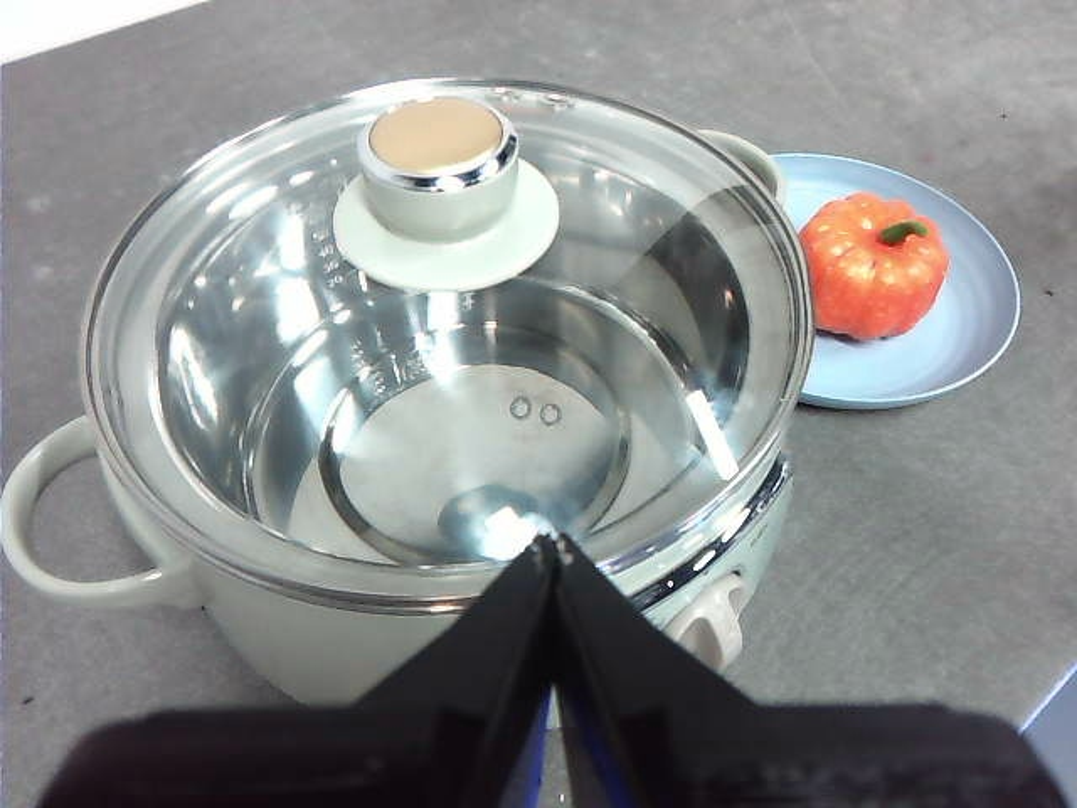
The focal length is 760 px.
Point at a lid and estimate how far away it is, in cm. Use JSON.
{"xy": [357, 438], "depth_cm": 34.6}
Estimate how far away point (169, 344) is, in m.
0.271
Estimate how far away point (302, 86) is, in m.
0.592
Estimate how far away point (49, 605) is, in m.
0.342
